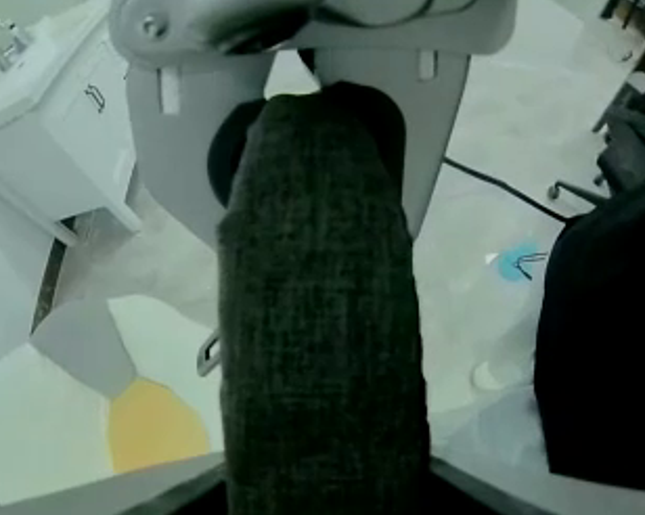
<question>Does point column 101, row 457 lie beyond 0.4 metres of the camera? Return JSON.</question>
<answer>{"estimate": true}</answer>
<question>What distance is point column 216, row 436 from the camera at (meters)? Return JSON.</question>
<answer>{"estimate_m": 0.837}</answer>
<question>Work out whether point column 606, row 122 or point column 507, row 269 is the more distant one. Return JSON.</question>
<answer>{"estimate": "point column 606, row 122"}</answer>
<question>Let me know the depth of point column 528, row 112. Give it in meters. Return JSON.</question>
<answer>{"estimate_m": 1.618}</answer>
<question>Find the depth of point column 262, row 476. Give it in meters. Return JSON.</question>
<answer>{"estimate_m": 0.063}</answer>
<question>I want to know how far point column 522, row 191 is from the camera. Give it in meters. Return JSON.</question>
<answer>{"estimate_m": 1.362}</answer>
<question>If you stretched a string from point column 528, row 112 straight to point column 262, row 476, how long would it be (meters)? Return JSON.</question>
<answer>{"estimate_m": 2.185}</answer>
